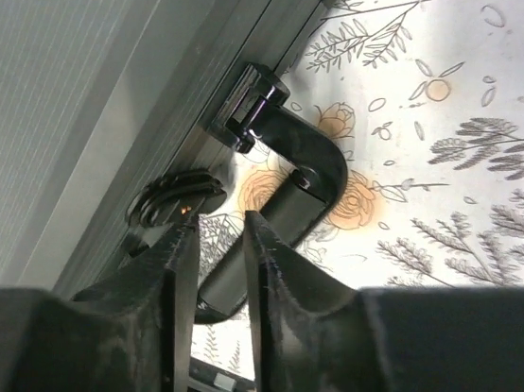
<question>Is the gripper going to be short of the glossy black handle @ (x=306, y=196) even after moving 1 centimetre in the direction it points?</question>
<answer>yes</answer>
<question>Left or right of the claw is the glossy black handle @ (x=306, y=196)?</question>
<answer>right</answer>
